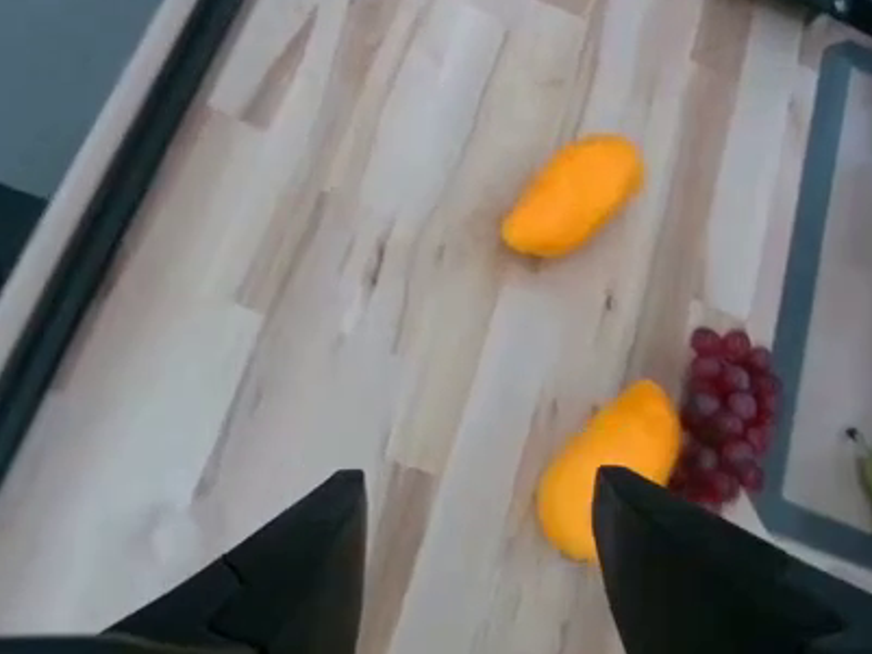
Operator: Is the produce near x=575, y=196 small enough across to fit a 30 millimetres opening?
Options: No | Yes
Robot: No
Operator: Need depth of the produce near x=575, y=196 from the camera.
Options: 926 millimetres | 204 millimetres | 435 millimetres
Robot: 435 millimetres
